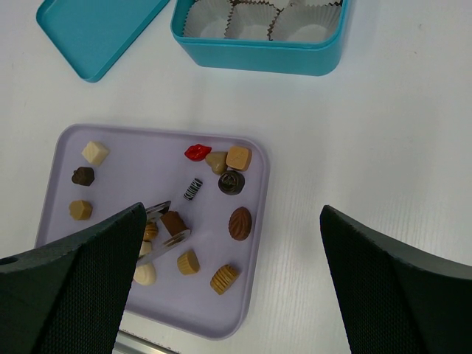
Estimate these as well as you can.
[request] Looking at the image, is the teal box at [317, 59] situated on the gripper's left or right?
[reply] Right
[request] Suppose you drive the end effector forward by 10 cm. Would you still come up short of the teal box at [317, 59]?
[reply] Yep
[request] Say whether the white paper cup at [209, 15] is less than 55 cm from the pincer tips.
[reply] Yep
